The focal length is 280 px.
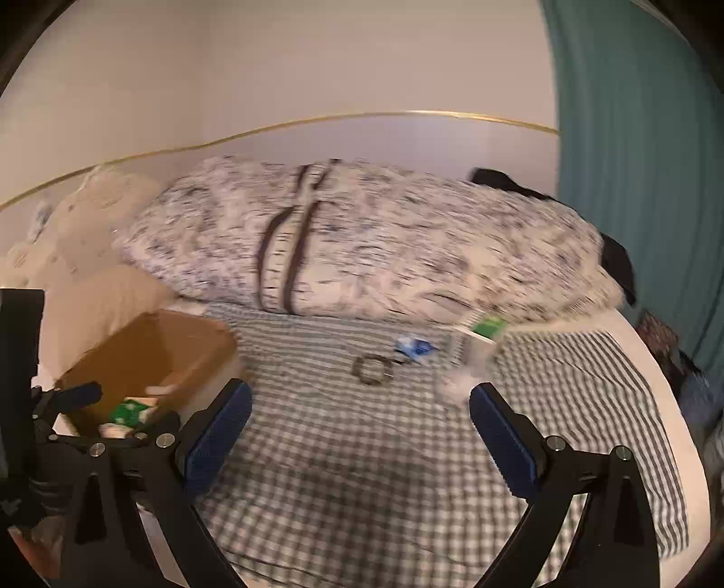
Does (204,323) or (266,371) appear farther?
(266,371)

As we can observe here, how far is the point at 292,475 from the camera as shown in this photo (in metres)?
0.304

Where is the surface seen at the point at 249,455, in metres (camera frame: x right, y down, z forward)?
(-0.156, 0.211, 0.325)

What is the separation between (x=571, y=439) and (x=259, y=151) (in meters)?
1.770

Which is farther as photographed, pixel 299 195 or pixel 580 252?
pixel 299 195

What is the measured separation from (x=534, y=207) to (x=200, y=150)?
6.180ft

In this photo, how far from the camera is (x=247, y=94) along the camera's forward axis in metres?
1.206

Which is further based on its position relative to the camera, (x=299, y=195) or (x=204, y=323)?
(x=299, y=195)

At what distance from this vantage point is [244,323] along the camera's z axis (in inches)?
24.90

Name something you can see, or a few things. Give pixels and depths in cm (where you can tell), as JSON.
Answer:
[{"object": "box", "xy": [150, 343], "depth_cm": 40.9}, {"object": "ring", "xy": [371, 369]}]

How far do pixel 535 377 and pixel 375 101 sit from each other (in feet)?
4.299

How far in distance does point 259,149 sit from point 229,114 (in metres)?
0.373

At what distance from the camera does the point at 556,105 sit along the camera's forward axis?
810 millimetres

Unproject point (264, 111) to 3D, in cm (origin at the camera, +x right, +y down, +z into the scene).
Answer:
(-55.3, -109.6, 124.0)

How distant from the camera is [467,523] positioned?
0.231m

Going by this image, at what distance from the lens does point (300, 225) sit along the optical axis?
2.279 feet

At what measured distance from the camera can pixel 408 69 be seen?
3.151 feet

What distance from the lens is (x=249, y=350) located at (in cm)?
54.3
